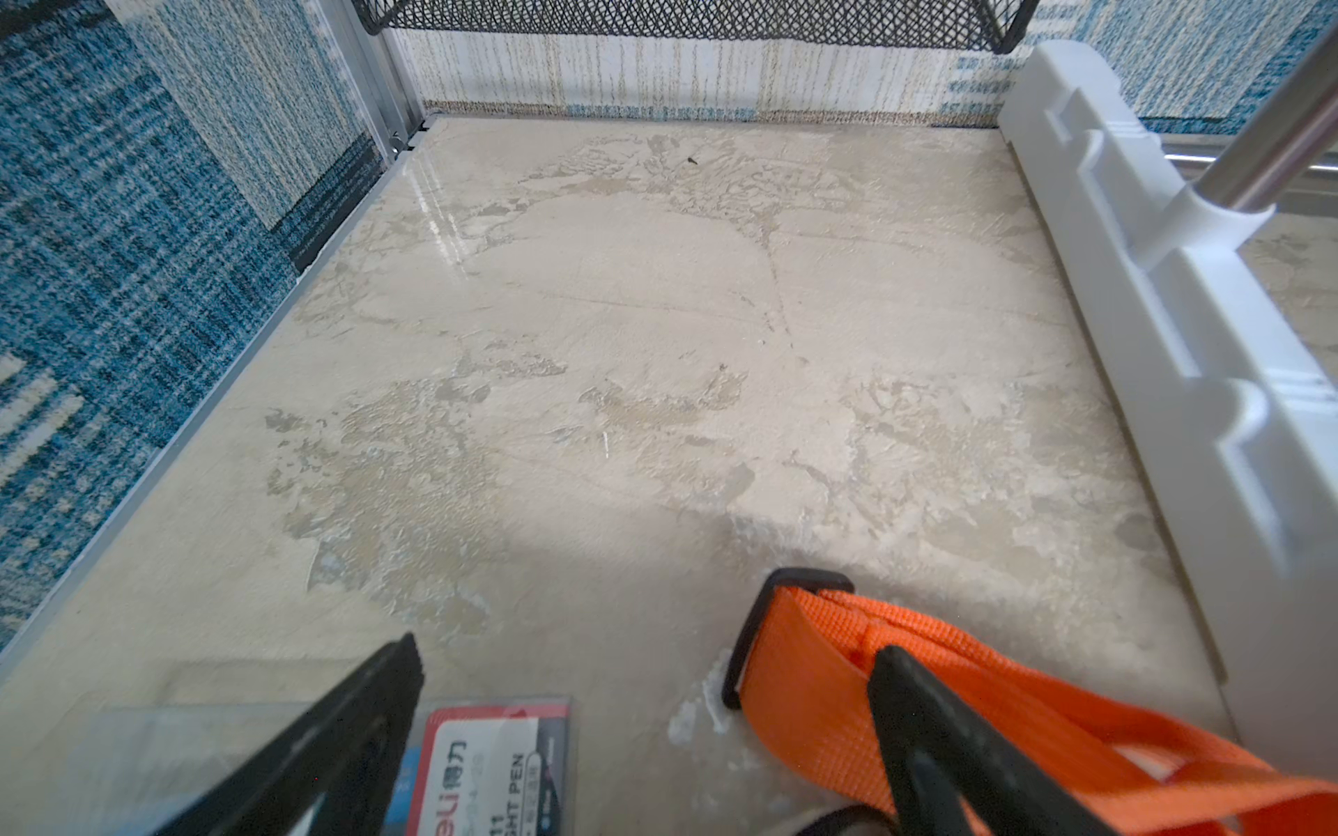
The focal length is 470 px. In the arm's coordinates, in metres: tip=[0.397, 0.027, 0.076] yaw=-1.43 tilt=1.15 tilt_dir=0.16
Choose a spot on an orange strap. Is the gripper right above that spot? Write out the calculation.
Orange strap: pixel (819, 666)
Going straight down, the gripper lands at: (654, 714)
Offset right in the image: about 0.039 m
Offset up in the image: about 0.003 m
Image right, in the arm's axes = (cos(yaw), sin(yaw)) = (cos(-1.43), sin(-1.43)) = (0.140, -0.990)
Image up, in the arm's axes = (-sin(yaw), cos(yaw)) = (0.990, 0.140)
Move = offset right * image right + offset up * image up = 0.039 * (0.140, -0.990) + 0.003 * (0.990, 0.140) = (0.008, -0.038) m
New position = tip + move = (0.397, 0.027) + (0.008, -0.038) = (0.405, -0.011) m
Length of the move = sqrt(0.008^2 + (-0.038)^2) = 0.039 m
Lined up (within 0.02 m)? 0.039 >= 0.02, so no
